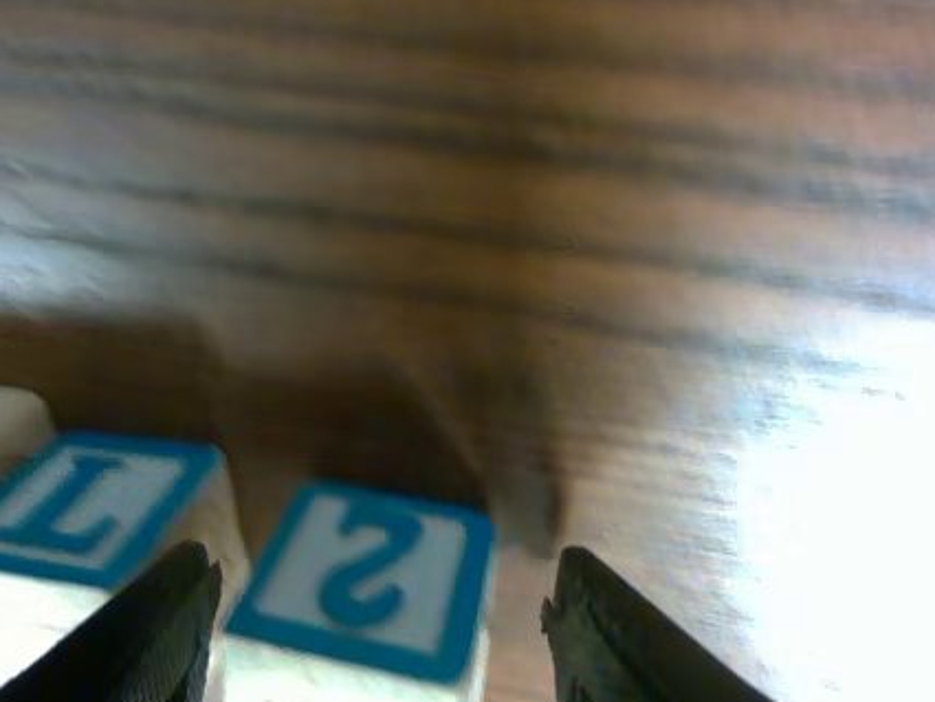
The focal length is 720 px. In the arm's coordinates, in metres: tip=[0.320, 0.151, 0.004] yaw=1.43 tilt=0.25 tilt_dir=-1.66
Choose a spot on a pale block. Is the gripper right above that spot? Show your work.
Pale block: at (357, 637)
Spot straight below the gripper: (377, 581)
Error right in the picture ≈ 0.000 m
Error up in the picture ≈ 0.003 m
Picture right, in the arm's axes = (cos(yaw), sin(yaw)) = (cos(1.43), sin(1.43)) = (0.140, 0.990)
Picture up, in the arm's axes = (-sin(yaw), cos(yaw)) = (-0.990, 0.140)
Move = error right × picture right + error up × picture up = 0.000 × (0.140, 0.990) + 0.003 × (-0.990, 0.140) = (-0.003, 0.000) m
Goal = tip + move = (0.320, 0.151) + (-0.003, 0.000) = (0.317, 0.151) m
Length of the move = √((-0.003)² + 0.000²) = 0.003 m
Lined up (within 0.02 m)? 0.003 < 0.02, so yes
